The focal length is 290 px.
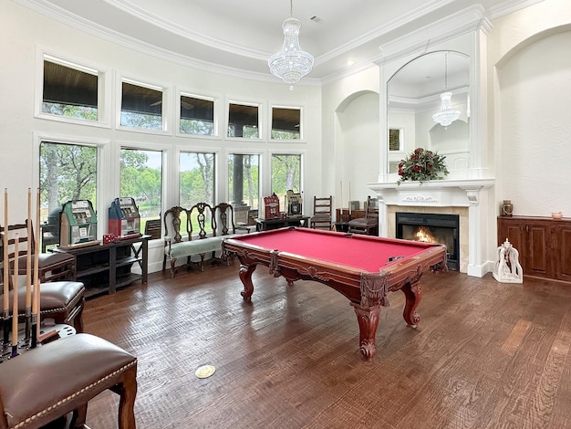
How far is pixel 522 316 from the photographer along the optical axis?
320 centimetres

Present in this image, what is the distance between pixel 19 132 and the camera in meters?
3.83

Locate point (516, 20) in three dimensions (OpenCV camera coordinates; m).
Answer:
(3.65, -3.06, 4.53)

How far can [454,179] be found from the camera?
497 centimetres

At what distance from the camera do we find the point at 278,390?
6.79 feet

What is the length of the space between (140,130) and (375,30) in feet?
15.5

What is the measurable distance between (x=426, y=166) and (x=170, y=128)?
4.88m

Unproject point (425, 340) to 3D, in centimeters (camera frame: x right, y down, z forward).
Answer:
(132, 118, 273)

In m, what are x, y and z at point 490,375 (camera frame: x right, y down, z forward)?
(1.55, 1.22, 2.19)

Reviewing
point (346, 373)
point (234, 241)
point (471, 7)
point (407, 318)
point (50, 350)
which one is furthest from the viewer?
point (471, 7)

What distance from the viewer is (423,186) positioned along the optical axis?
527cm

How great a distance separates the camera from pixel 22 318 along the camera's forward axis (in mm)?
2089

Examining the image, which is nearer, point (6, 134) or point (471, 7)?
point (6, 134)

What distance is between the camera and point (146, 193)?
5408 millimetres

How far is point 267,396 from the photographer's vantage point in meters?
2.00

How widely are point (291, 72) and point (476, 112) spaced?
311cm

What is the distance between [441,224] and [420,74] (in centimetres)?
286

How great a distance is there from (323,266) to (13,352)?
1987 millimetres

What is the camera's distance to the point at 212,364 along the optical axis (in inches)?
93.7

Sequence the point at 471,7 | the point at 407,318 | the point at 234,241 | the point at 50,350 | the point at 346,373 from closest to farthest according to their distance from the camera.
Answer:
the point at 50,350 < the point at 346,373 < the point at 407,318 < the point at 234,241 < the point at 471,7

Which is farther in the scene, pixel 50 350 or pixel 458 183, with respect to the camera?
pixel 458 183

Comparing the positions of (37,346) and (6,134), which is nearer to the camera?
(37,346)

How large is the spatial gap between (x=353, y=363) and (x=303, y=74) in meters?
3.89
